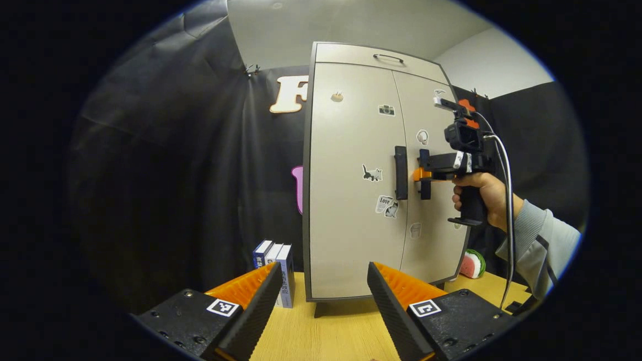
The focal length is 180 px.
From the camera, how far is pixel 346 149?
42.1 centimetres

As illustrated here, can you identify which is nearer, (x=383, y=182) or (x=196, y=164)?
(x=383, y=182)

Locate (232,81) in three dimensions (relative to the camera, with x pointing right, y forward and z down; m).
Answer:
(-0.449, 0.678, -0.569)

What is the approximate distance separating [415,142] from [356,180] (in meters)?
0.213

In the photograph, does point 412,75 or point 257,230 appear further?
point 257,230

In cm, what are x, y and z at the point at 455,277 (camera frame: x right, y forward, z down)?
(48.6, 39.9, 39.1)

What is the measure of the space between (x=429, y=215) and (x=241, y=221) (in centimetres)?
83.6

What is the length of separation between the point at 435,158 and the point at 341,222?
0.274 metres

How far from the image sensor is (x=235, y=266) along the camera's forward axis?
71.5cm

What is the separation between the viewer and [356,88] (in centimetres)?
43.6

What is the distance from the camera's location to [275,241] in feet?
2.738

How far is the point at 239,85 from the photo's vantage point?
0.763 metres

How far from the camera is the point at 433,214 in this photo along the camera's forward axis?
421 millimetres

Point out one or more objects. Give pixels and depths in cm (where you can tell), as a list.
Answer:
- cabinet (359, 207): 41.4 cm
- table (315, 339)

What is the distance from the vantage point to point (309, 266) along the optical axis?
15.88 inches

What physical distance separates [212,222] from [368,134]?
0.684 m

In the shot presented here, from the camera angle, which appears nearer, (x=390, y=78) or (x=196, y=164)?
(x=390, y=78)

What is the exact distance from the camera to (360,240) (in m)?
0.410
